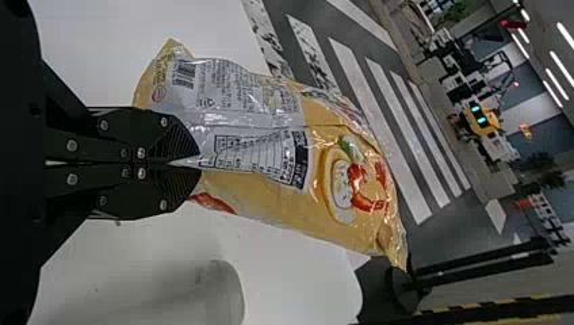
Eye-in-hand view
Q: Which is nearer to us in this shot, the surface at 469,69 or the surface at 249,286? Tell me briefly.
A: The surface at 249,286, by the look of it.
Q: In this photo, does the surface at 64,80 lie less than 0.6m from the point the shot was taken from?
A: Yes.
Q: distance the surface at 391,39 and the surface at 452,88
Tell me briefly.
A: roughly 2.94m
